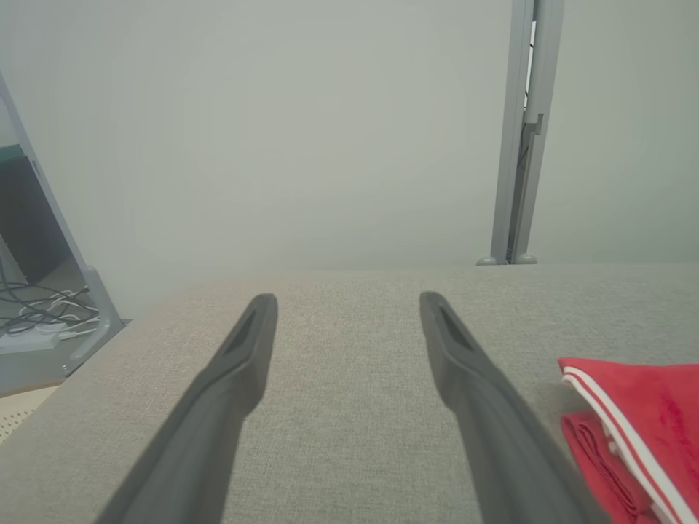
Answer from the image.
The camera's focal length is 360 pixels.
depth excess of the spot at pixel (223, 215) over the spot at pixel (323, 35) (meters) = 0.176
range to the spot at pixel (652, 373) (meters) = 0.195
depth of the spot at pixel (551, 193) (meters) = 0.650
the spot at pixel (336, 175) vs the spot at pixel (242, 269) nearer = spot at pixel (336, 175)
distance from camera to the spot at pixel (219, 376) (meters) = 0.071
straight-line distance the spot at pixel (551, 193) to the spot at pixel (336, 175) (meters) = 0.403
